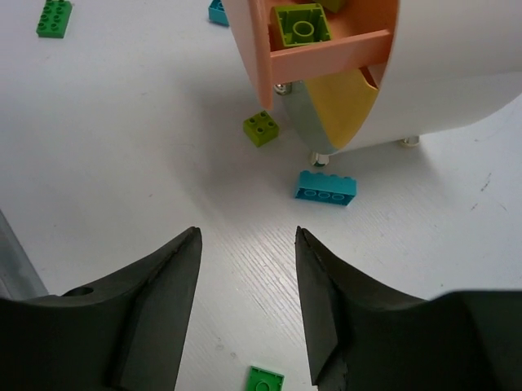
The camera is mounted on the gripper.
Of the teal lego at pixel x=320, y=187 and the green lego at pixel x=53, y=22, the camera is farther from the green lego.
